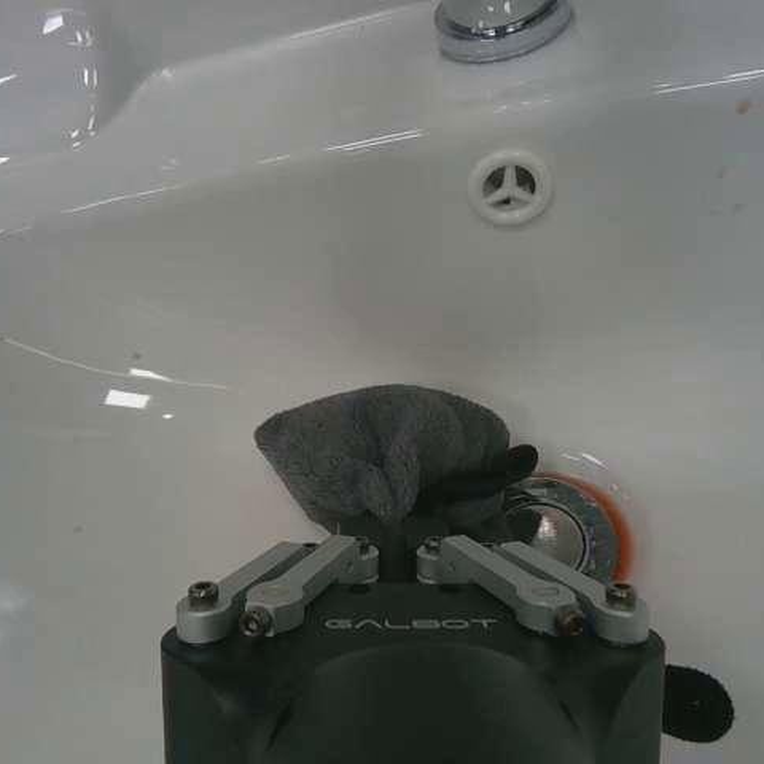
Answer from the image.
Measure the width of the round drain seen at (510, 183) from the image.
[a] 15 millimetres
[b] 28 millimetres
b

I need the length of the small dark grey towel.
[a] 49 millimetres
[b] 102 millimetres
b

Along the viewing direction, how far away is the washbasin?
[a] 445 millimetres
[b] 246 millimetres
b

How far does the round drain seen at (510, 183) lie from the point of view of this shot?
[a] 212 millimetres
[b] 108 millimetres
a

